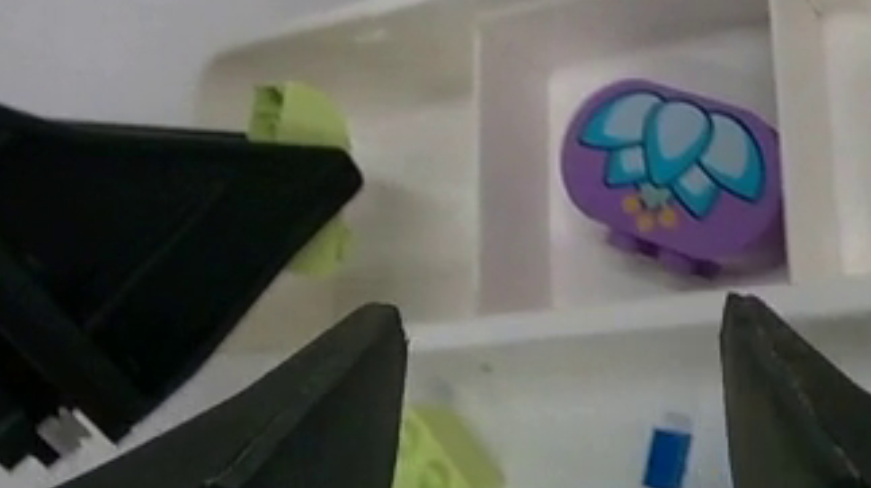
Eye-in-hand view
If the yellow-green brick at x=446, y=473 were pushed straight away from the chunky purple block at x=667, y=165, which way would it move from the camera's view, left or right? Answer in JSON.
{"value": "left"}
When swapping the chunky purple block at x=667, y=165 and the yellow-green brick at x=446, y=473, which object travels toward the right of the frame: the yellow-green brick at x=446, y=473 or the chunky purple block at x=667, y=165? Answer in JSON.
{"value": "the yellow-green brick"}
